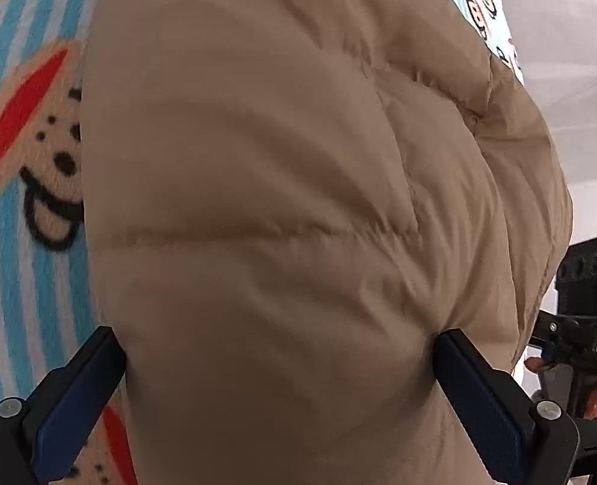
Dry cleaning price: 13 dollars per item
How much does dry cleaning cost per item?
Dry cleaning costs 13 dollars per item.

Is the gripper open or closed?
Open

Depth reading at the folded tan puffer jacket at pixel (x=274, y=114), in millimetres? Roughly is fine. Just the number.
84

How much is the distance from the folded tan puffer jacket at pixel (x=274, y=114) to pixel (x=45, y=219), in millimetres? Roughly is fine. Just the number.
107

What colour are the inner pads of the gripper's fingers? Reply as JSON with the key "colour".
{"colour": "dark blue"}

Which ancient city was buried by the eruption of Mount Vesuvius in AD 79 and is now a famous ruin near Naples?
The city was Pompeii.

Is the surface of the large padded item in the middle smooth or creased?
Its surface is creased and puckered, especially near the seams.

